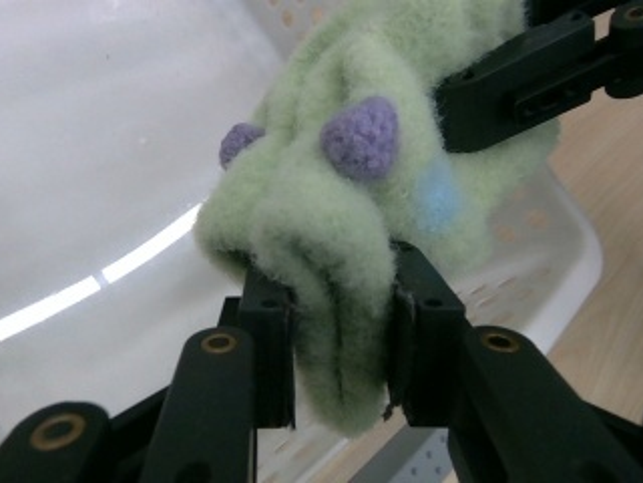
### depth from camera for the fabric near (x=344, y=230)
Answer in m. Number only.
0.080

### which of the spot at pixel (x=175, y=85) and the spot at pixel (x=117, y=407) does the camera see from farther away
spot at pixel (x=175, y=85)

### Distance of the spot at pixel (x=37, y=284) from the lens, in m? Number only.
0.156

